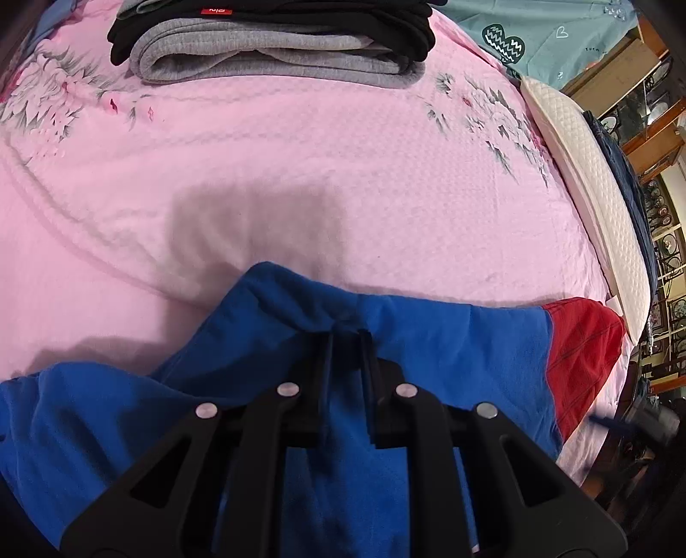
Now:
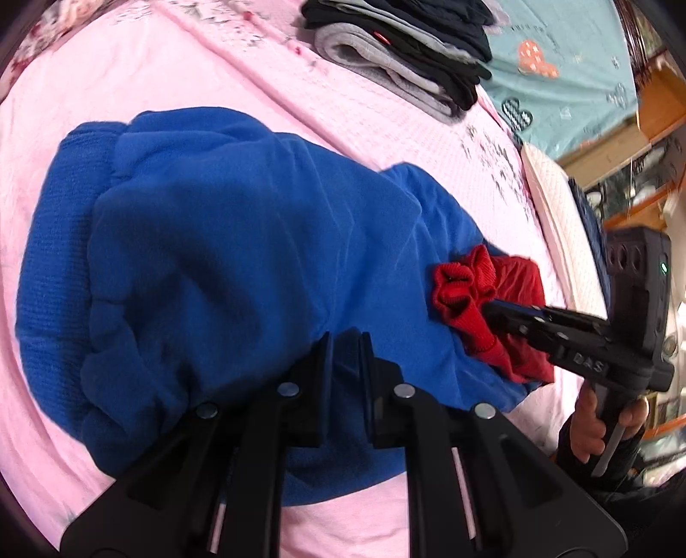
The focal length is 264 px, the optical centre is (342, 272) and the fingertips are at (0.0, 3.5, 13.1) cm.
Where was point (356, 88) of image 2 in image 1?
[205, 111]
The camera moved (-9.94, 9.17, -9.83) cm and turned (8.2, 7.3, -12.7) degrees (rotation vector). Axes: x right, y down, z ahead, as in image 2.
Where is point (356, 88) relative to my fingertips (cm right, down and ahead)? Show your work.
In image 1: (205, 111)
Lens distortion: too large to triangulate
Estimated depth ≈ 23.4 cm
Right of the camera ≈ 1.5 cm
Down from the camera ≈ -19.8 cm
Offset = (right, down, depth) − fingertips = (1.5, -19.8, 23.4) − (0.0, 3.5, 13.1) = (1.5, -23.3, 10.3) cm
If I closed now, would that point be between the fingertips? no
